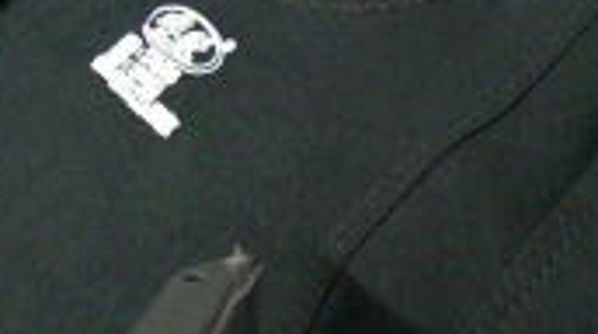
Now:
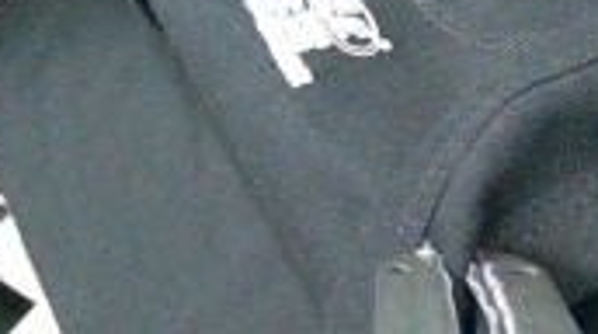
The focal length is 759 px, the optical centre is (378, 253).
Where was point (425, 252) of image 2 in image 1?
moved
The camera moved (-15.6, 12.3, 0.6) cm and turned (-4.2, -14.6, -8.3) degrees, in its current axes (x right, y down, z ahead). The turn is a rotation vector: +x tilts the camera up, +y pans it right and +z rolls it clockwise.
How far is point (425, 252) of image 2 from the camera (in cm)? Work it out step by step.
In image 1: it moved, so can't triangulate
Depth ≈ 10.5 cm
